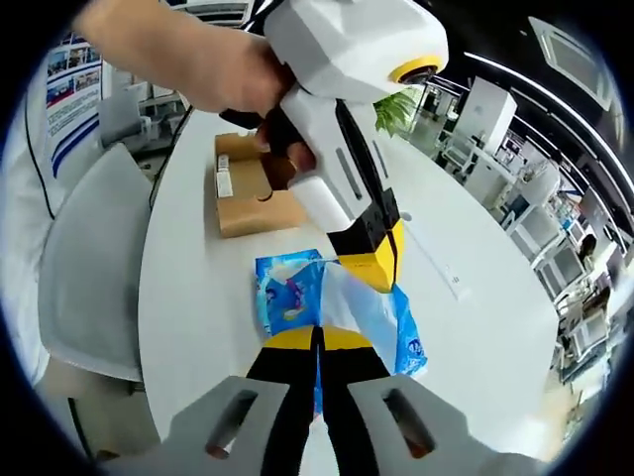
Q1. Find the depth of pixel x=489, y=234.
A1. 23.0 in.

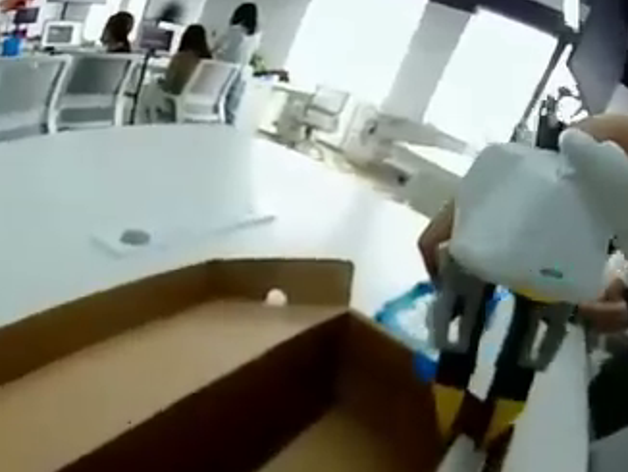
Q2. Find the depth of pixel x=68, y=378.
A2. 8.7 in.

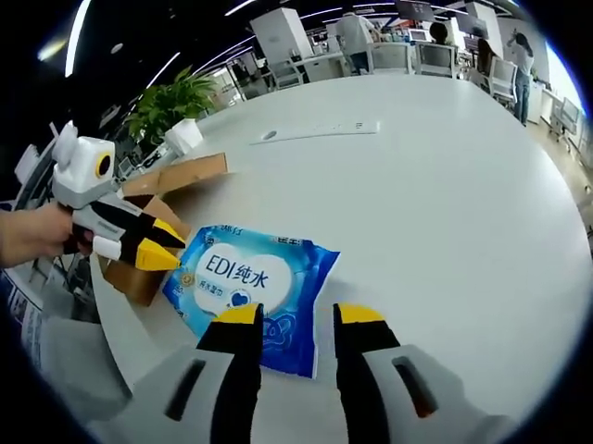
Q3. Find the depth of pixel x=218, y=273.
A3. 6.8 in.

